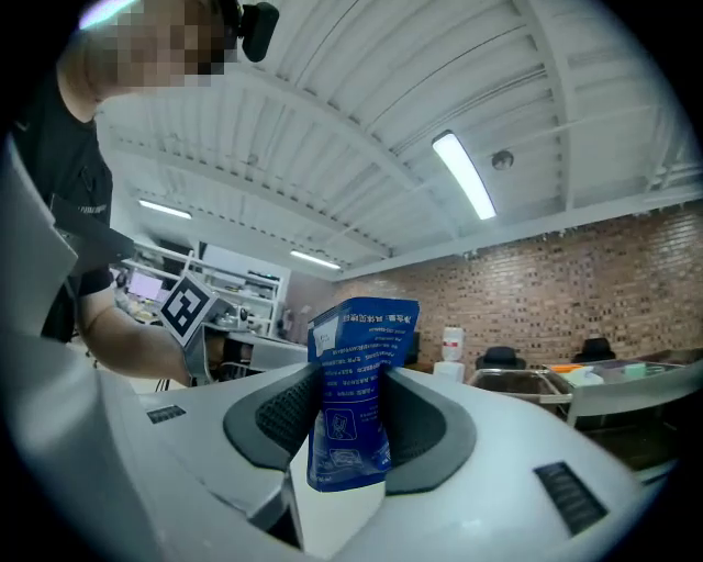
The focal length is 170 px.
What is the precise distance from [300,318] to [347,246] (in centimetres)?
430.3

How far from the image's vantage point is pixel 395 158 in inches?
90.64

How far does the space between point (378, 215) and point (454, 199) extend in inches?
73.33

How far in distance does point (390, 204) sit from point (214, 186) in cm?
457.9

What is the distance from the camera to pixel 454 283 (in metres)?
3.664

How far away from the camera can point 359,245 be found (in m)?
5.208

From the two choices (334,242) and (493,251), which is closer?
(493,251)

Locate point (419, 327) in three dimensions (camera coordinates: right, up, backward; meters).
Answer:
(2.070, -1.162, -4.154)

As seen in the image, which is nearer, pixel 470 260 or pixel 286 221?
pixel 470 260

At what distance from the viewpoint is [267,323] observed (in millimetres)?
5772

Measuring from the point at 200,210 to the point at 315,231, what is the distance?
14.093ft

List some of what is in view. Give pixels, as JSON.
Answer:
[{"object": "blue printed pouch", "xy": [357, 390]}]

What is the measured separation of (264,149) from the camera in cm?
241.7

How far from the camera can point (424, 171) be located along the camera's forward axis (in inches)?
98.53

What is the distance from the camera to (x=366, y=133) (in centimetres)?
193.6

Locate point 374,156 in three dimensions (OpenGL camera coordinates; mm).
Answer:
(486, 1962, -2139)

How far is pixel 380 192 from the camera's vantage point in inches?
126.95

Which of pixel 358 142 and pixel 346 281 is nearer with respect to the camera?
pixel 358 142
